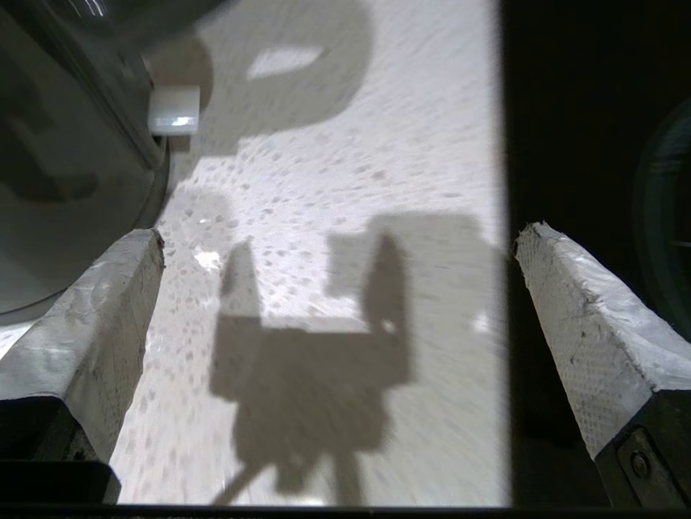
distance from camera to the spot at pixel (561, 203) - 24.5cm
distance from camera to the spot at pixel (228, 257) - 21.7cm
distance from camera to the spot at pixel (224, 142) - 23.5cm
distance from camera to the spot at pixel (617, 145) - 26.0cm
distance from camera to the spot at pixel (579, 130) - 26.0cm
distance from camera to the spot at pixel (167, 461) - 18.7cm
